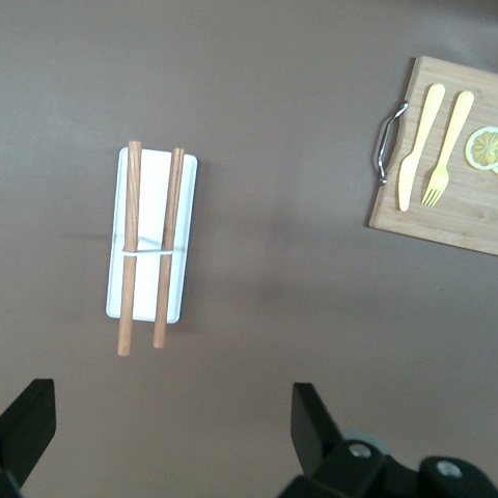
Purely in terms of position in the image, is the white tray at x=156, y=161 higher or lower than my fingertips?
higher

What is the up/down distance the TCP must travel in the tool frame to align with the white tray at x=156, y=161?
up by 5.9 in

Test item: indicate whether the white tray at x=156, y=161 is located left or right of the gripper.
left

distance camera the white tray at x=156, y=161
roughly 20.9 in

